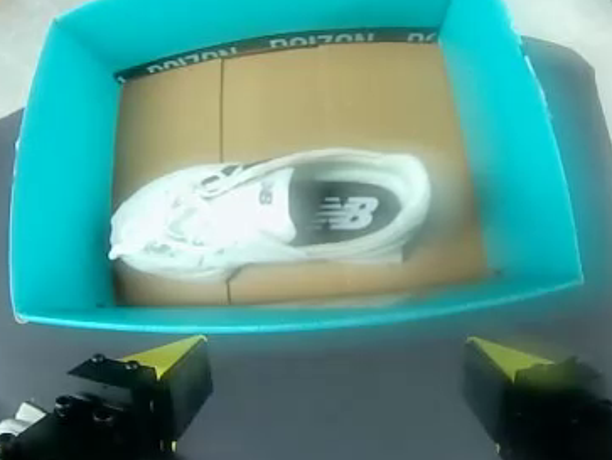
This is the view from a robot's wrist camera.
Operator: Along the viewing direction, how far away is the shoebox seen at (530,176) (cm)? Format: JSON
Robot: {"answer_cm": 21.7}
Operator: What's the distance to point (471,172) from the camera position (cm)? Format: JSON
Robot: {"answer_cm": 32.6}
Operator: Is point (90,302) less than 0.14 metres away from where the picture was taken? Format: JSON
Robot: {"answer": false}
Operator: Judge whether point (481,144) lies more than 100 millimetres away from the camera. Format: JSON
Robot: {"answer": true}
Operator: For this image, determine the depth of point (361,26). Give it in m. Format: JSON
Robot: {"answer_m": 0.327}
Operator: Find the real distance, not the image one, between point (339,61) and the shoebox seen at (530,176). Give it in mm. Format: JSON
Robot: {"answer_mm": 236}
